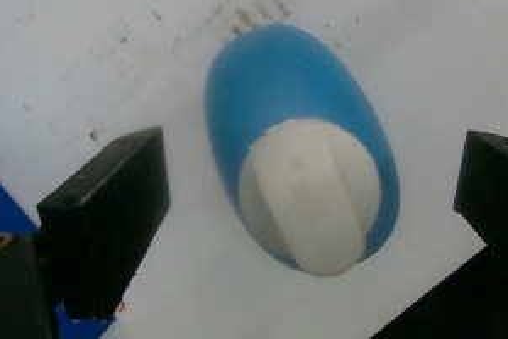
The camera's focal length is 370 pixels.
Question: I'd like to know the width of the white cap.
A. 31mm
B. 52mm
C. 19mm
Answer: A

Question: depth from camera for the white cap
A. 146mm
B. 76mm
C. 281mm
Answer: B

